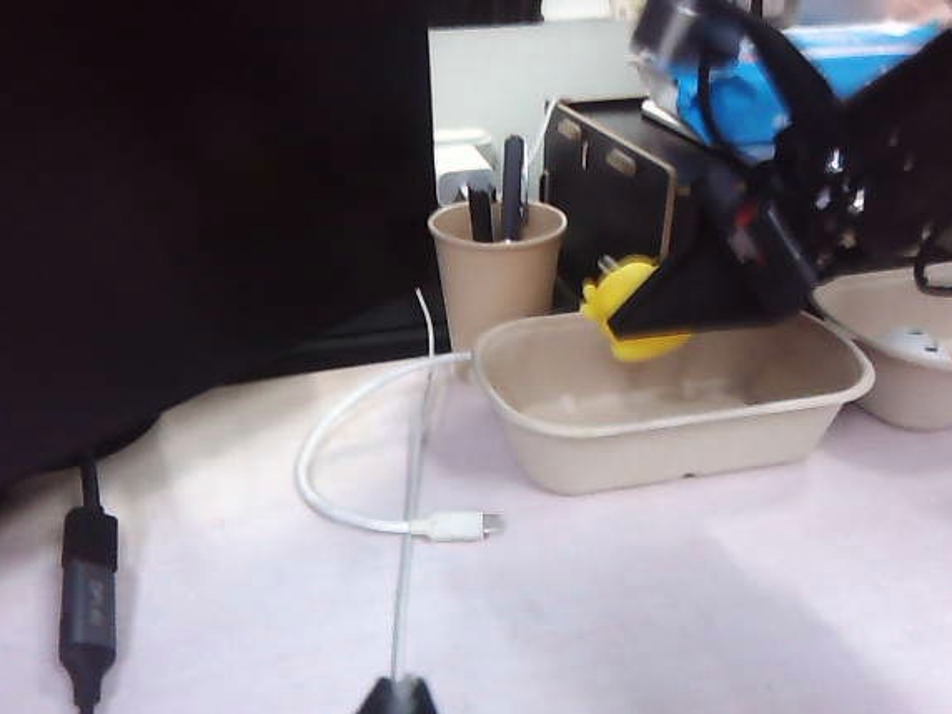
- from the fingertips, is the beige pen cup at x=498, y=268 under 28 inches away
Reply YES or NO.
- YES.
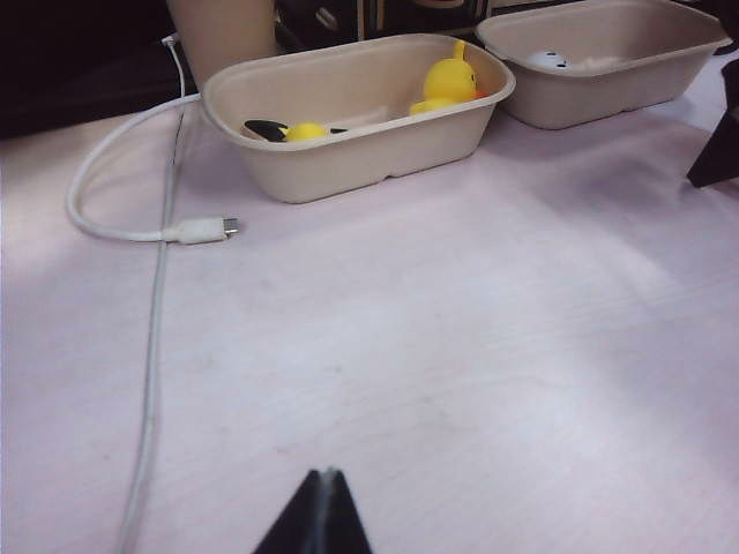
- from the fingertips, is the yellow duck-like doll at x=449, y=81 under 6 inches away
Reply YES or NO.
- NO.
